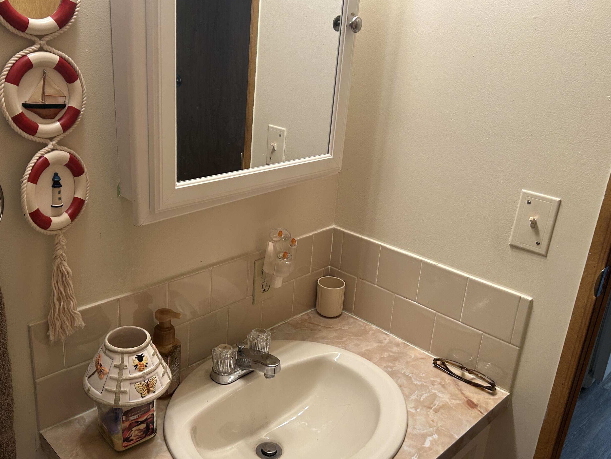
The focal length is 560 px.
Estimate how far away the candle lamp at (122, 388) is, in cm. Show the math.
Edges: (122, 326), (122, 450)
True span ≈ 21.7 cm
Apparent span = 450 - 326 = 124 px
Depth = focal length × true span / apparent span = 560 × 21.7 / 124 = 98.0 cm
